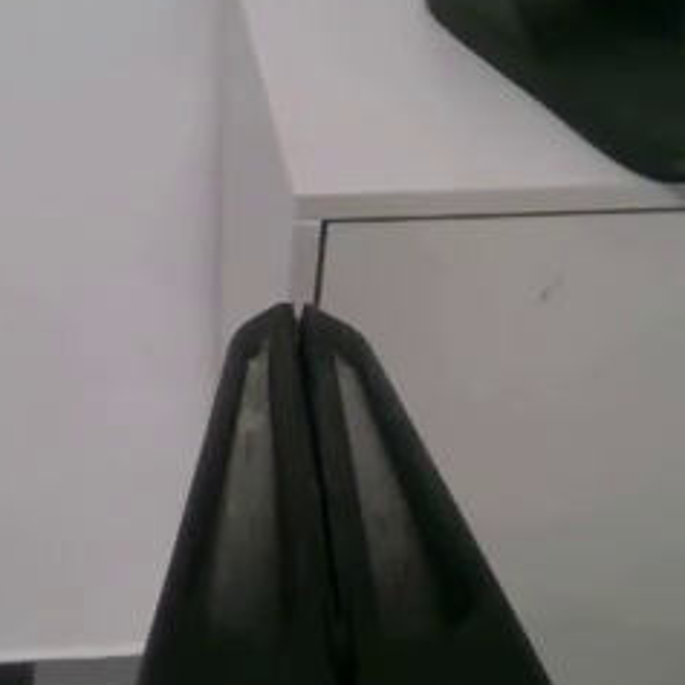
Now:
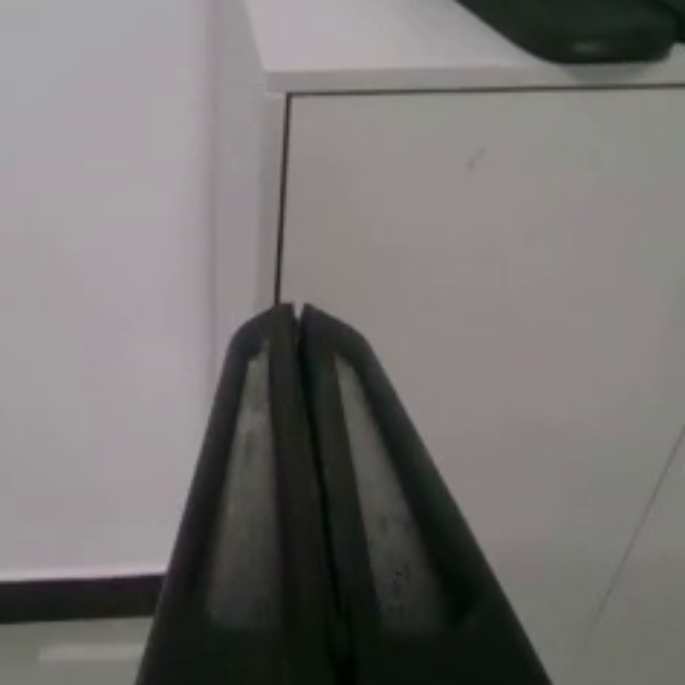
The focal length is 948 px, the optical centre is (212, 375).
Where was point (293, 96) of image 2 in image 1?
[330, 223]
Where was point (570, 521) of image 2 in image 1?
[632, 661]
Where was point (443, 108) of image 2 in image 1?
[516, 236]
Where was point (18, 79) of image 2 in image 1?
out of view
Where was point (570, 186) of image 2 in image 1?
[664, 319]
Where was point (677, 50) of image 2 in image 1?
out of view
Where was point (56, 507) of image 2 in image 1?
[45, 589]
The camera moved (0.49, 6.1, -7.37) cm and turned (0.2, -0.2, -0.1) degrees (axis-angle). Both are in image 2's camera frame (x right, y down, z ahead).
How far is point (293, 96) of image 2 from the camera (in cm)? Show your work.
Same point in image 1: (330, 223)
Lens distortion: small
Corrected for the turn = (330, 223) rotated by (-0.2, 0.2, 0.1) degrees = (334, 227)
Parallax in y = 227 − 96 = 131 px
Pixels from centre = 227 − 375 = -148 px
Depth = (focal length × move down − pixels from centre × move ahead) / parallax = (948 × 6.1 − (-148) × (-7.37)) / 131 = (5782.8 − 1090.76) / 131 = 4692.04 / 131 = 35.8 cm
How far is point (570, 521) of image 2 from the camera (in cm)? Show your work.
Same point in image 1: (632, 661)
Lens distortion: small
Corrected for the turn = (632, 661) rotated by (-0.2, 0.2, 0.1) degrees = (636, 666)
Parallax in y = 666 − 521 = 145 px
Pixels from centre = 666 − 375 = 291 px
Depth = (focal length × move down − pixels from centre × move ahead) / parallax = (948 × 6.1 − 291 × (-7.37)) / 145 = (5782.8 − (-2144.67)) / 145 = 7927.47 / 145 = 54.7 cm
